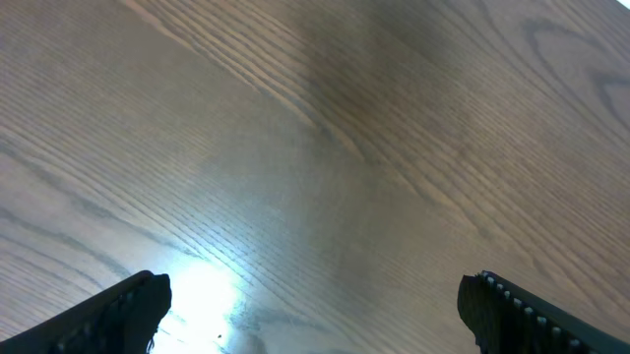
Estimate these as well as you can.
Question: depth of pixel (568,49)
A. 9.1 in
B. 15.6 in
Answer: B.

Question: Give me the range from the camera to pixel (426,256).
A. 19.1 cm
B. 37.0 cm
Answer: B.

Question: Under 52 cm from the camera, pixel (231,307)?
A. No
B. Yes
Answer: B.

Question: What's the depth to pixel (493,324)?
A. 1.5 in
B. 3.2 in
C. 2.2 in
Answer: B.

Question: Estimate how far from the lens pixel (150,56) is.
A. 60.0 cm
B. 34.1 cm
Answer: B.

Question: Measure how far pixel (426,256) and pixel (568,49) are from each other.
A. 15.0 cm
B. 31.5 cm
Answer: B.

